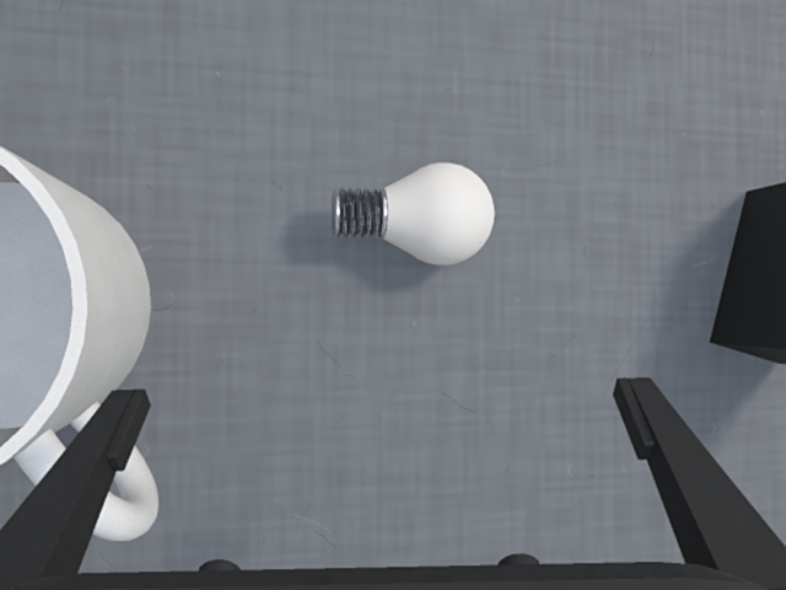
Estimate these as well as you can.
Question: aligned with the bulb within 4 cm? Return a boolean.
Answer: true

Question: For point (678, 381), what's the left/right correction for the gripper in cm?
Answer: right 11.8 cm

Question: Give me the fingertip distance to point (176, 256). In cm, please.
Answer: 12.5 cm

